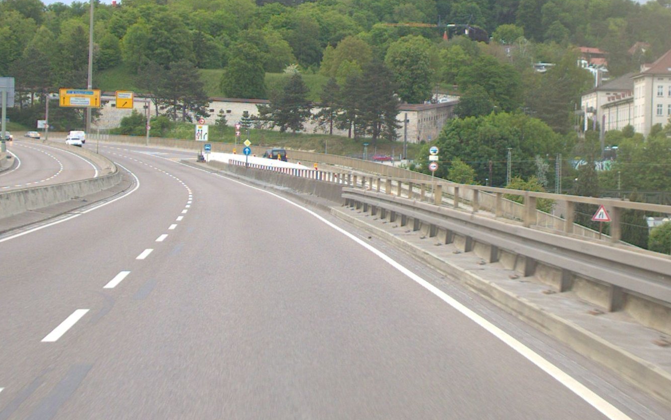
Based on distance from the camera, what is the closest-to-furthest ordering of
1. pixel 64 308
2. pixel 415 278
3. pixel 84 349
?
pixel 84 349 → pixel 64 308 → pixel 415 278

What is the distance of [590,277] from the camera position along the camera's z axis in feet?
56.6

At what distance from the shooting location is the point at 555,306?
1622cm

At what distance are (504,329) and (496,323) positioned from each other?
468 millimetres

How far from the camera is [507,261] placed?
888 inches

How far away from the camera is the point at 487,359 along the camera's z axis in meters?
13.6

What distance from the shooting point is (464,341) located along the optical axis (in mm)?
14869

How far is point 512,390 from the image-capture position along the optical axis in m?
11.7

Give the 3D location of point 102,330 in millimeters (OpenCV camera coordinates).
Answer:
(-2091, 1079, 15482)

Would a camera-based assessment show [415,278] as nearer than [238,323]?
No

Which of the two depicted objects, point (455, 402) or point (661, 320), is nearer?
point (455, 402)

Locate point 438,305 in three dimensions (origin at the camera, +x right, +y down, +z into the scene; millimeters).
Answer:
(1108, 1014, 18538)

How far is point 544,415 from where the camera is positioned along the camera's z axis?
10.5m

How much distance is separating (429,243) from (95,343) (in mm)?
14518

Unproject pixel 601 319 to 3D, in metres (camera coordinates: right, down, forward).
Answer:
(2.29, 0.94, 14.98)

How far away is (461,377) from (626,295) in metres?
3.24

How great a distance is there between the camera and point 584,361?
529 inches

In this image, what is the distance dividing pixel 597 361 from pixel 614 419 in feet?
10.0

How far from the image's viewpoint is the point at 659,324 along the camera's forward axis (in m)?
14.3

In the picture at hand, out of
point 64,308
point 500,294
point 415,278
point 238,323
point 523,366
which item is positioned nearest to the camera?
point 523,366

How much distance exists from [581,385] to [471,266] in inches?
412

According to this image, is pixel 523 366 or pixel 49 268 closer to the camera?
pixel 523 366

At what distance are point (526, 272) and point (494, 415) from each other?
10939 millimetres
